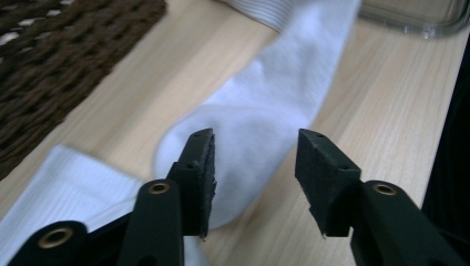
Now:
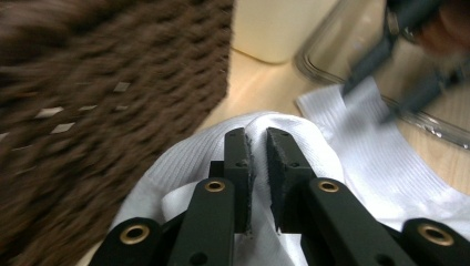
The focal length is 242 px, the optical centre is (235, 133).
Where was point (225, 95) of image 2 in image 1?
[165, 10]
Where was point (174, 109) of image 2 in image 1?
[100, 13]
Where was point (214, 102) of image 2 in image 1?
[152, 14]
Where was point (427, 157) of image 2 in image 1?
[353, 41]
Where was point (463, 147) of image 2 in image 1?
[394, 29]
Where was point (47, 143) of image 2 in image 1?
out of view
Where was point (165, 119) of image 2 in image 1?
[92, 21]
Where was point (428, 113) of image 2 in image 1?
[366, 1]
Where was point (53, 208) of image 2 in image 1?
[3, 83]
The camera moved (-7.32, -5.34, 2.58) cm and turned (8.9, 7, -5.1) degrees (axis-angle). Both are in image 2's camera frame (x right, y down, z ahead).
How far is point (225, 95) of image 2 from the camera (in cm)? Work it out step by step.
Same point in image 1: (165, 10)
Lens distortion: small
Without the rotation = (165, 10) rotated by (-8.9, -7, 5.1) degrees = (147, 44)
Shift in x = 147 - 225 = -78 px
Pixels from centre = 147 - 235 = -88 px
Depth = (focal length * move right - pixels from centre * move ahead) / shift = (242 * (-7.32) - (-88) * 2.58) / (-78) = (-1771.44 - (-227.04)) / (-78) = -1544.4 / (-78) = 19.8 cm
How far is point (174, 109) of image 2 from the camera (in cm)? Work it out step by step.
Same point in image 1: (100, 13)
Lens distortion: small
Without the rotation = (100, 13) rotated by (-8.9, -7, 5.1) degrees = (79, 37)
Shift in x = 79 - 174 = -95 px
Pixels from centre = 79 - 235 = -156 px
Depth = (focal length * move right - pixels from centre * move ahead) / shift = (242 * (-7.32) - (-156) * 2.58) / (-95) = (-1771.44 - (-402.48)) / (-95) = -1368.96 / (-95) = 14.4 cm
